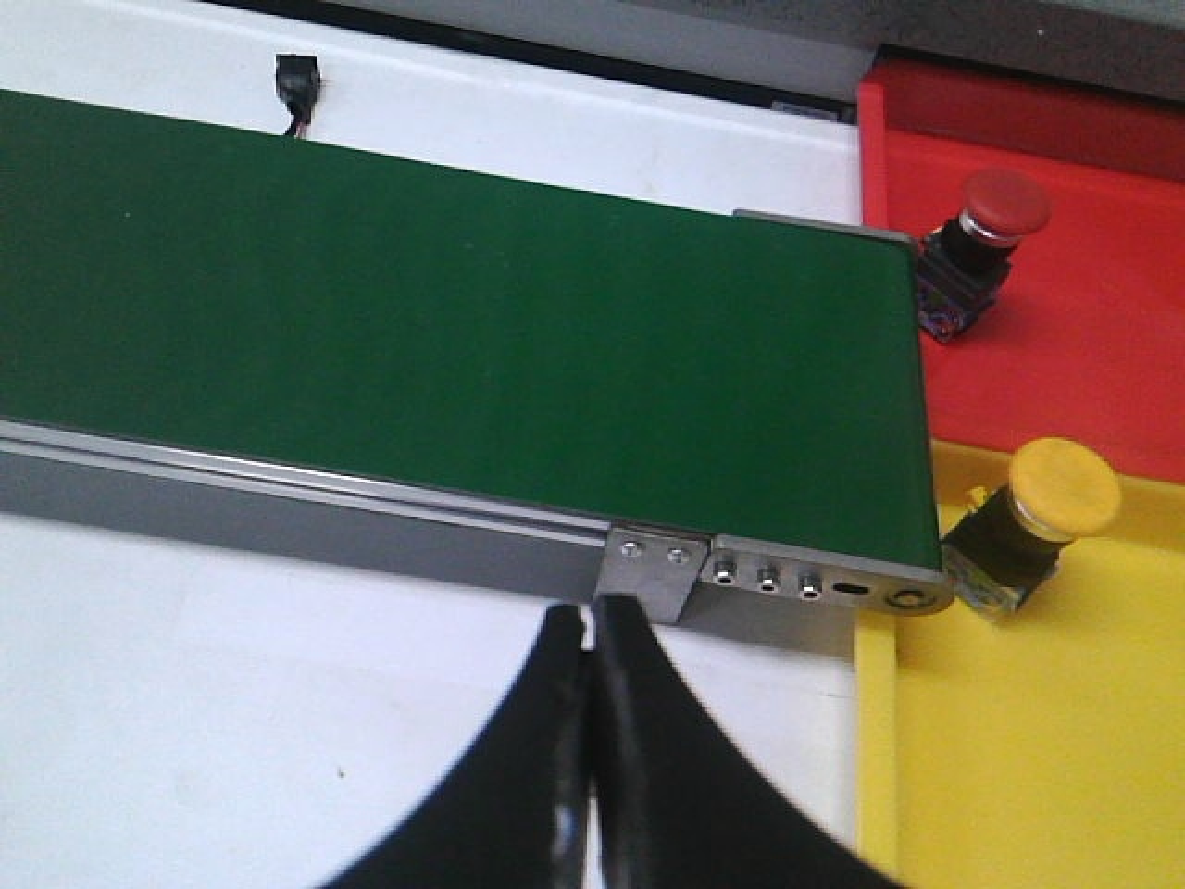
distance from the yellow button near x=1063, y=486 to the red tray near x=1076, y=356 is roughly 16.4 cm
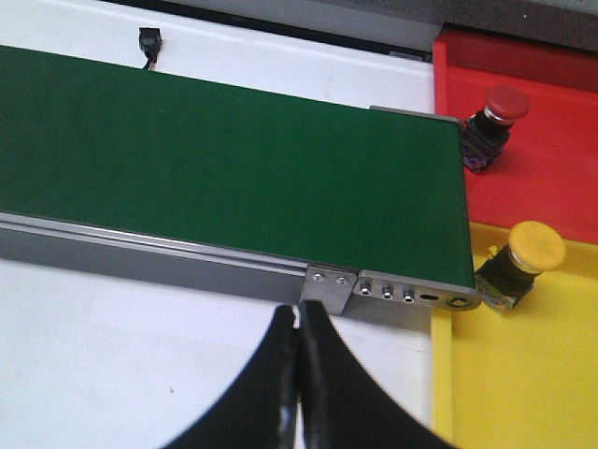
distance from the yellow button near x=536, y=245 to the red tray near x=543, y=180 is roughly 16.5 cm
